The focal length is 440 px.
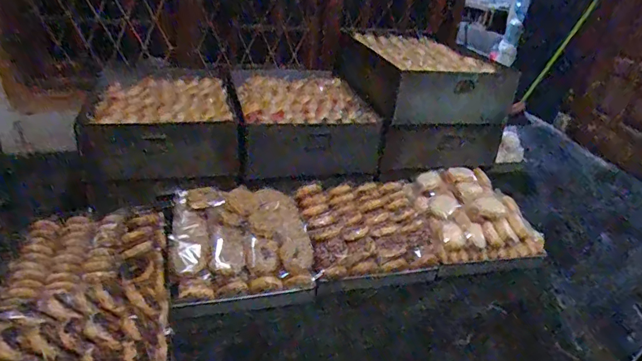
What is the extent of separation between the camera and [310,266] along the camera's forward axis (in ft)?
4.192

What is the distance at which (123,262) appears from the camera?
121.5 centimetres

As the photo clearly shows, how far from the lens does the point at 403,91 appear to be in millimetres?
1654

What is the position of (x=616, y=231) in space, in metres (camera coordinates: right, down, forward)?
(1.267, 0.219, 1.893)

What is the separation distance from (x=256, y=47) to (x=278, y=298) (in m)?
1.065

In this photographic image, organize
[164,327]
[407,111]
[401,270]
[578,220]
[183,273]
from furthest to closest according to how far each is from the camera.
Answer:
[578,220]
[407,111]
[401,270]
[183,273]
[164,327]

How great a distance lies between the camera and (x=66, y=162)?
1316mm

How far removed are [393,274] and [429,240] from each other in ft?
0.529

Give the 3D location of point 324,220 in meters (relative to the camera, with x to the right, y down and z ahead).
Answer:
(0.011, 0.128, 1.395)

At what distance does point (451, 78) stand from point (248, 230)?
944 mm

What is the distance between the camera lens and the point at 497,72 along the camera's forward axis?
1712 mm

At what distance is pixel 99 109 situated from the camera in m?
1.612

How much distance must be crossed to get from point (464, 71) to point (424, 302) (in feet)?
2.797

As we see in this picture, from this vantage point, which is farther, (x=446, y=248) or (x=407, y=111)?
(x=407, y=111)

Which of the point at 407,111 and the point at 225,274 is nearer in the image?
the point at 225,274

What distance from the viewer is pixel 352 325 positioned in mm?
1276

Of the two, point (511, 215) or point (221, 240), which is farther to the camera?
point (511, 215)

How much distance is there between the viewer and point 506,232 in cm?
145.4

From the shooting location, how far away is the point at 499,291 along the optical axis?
145.2 cm

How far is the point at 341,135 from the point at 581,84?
5.582 ft

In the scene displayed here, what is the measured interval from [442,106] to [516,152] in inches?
29.68

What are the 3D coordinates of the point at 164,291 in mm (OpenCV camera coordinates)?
(-414, 292, 1167)

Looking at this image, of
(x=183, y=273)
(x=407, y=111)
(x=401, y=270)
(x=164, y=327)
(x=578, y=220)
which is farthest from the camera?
(x=578, y=220)
